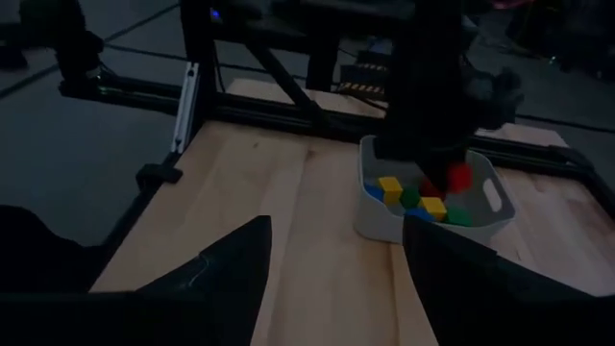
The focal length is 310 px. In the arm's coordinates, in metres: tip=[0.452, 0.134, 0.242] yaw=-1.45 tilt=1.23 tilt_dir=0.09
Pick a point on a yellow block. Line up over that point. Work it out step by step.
Yellow block: at (389, 184)
Where the gripper would land: below the image
Offset right in the image ≈ 0.125 m
Offset up in the image ≈ 0.270 m
Image right, in the arm's axes = (cos(yaw), sin(yaw)) = (cos(-1.45), sin(-1.45)) = (0.121, -0.993)
Image up, in the arm's axes = (-sin(yaw), cos(yaw)) = (0.993, 0.121)
Move = offset right × image right + offset up × image up = 0.125 × (0.121, -0.993) + 0.270 × (0.993, 0.121) = (0.283, -0.091) m
Goal = tip + move = (0.452, 0.134) + (0.283, -0.091) = (0.735, 0.043) m
Length of the move = √(0.283² + (-0.091)²) = 0.297 m
Already lined up (within 0.02 m)? 0.297 ≥ 0.02, so no
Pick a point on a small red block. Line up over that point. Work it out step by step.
Small red block: at (459, 171)
Where the gripper would land: below the image
Offset right in the image ≈ 0.196 m
Offset up in the image ≈ 0.236 m
Image right, in the arm's axes = (cos(yaw), sin(yaw)) = (cos(-1.45), sin(-1.45)) = (0.121, -0.993)
Image up, in the arm's axes = (-sin(yaw), cos(yaw)) = (0.993, 0.121)
Move = offset right × image right + offset up × image up = 0.196 × (0.121, -0.993) + 0.236 × (0.993, 0.121) = (0.258, -0.166) m
Goal = tip + move = (0.452, 0.134) + (0.258, -0.166) = (0.710, -0.032) m
Length of the move = √(0.258² + (-0.166)²) = 0.307 m
Already lined up (within 0.02 m)? 0.307 ≥ 0.02, so no
